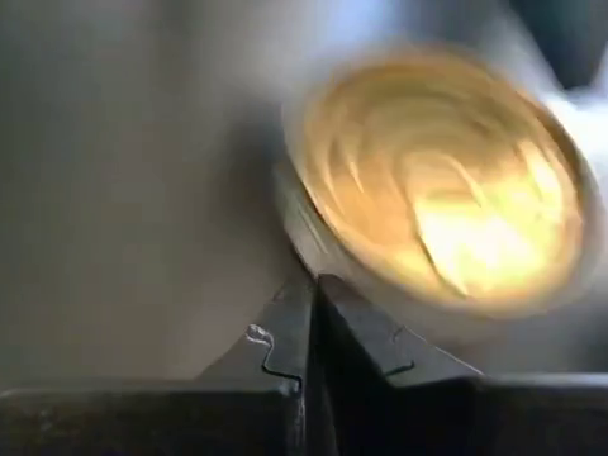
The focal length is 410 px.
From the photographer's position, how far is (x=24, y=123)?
0.503 feet

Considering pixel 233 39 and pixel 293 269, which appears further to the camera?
pixel 233 39

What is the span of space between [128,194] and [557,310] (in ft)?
0.532

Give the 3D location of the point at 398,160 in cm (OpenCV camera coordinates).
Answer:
(2.9, -2.1, 13.0)

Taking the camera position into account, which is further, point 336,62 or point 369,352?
point 336,62

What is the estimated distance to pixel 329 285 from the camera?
3.77 inches

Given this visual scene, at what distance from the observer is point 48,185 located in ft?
0.470

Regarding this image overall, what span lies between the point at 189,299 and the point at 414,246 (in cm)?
7.2

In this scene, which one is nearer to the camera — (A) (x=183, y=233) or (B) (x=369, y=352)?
(B) (x=369, y=352)

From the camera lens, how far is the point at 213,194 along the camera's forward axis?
153mm

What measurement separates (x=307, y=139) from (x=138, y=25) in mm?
123

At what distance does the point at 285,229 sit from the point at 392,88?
0.195ft

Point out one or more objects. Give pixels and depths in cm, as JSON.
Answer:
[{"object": "tin", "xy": [435, 177], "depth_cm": 12.9}]

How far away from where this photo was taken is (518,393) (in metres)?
0.035

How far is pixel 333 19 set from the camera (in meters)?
0.214

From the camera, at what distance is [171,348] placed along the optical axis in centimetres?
12.4

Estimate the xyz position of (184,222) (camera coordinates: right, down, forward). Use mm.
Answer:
(-43, -2, 145)

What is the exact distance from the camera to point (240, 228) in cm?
14.8
